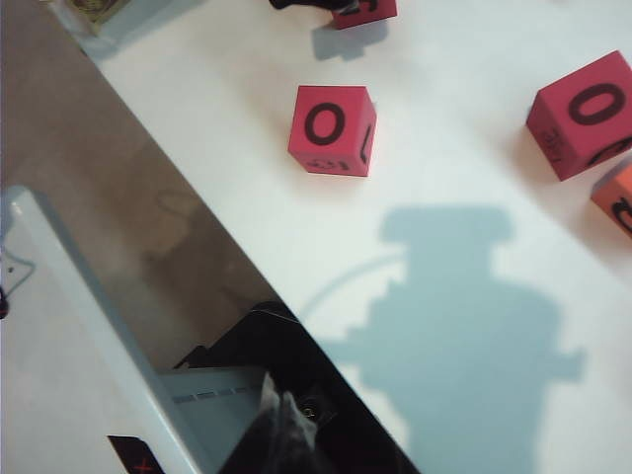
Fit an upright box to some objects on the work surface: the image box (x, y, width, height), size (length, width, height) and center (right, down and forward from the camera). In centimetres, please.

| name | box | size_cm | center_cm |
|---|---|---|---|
| red cube | [288, 86, 88, 91] | [5.3, 5.2, 5.1] | [1.6, -7.6, 33.8] |

